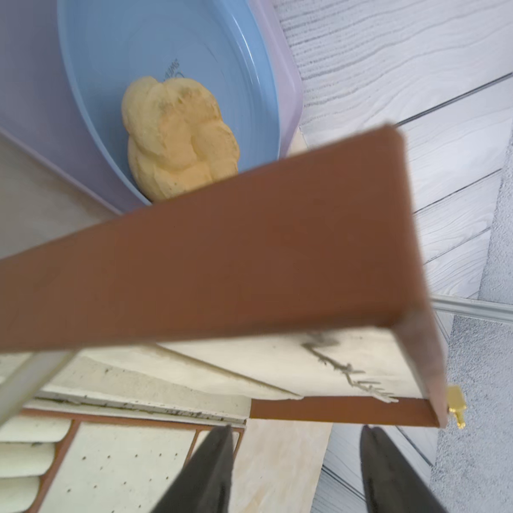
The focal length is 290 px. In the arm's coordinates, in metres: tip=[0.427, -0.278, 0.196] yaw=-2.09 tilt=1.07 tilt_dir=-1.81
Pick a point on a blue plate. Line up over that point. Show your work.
Blue plate: pixel (153, 54)
Spot straight below the gripper: (43, 325)
Gap right in the image ≈ 0.087 m
Gap up in the image ≈ 0.170 m
Image right, in the arm's axes = (cos(yaw), sin(yaw)) = (cos(-2.09), sin(-2.09)) = (-0.496, -0.868)
Image up, in the arm's axes = (-sin(yaw), cos(yaw)) = (0.868, -0.496)
Move = gap right · image right + gap up · image up = 0.087 · (-0.496, -0.868) + 0.170 · (0.868, -0.496) = (0.104, -0.160) m
New position = tip + move = (0.427, -0.278) + (0.104, -0.160) = (0.531, -0.438) m
Distance to move = √(0.104² + (-0.160)²) = 0.191 m
Lined up already (within 0.02 m)? 0.191 ≥ 0.02, so no
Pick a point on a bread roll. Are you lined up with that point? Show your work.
Bread roll: pixel (175, 142)
Spot straight below the gripper: (43, 325)
Gap right in the image ≈ 0.071 m
Gap up in the image ≈ 0.107 m
Image right, in the arm's axes = (cos(yaw), sin(yaw)) = (cos(-2.09), sin(-2.09)) = (-0.496, -0.868)
Image up, in the arm's axes = (-sin(yaw), cos(yaw)) = (0.868, -0.496)
Move = gap right · image right + gap up · image up = 0.071 · (-0.496, -0.868) + 0.107 · (0.868, -0.496) = (0.058, -0.115) m
New position = tip + move = (0.427, -0.278) + (0.058, -0.115) = (0.485, -0.393) m
Distance to move = √(0.058² + (-0.115)²) = 0.129 m
Lined up (within 0.02 m)? 0.129 ≥ 0.02, so no
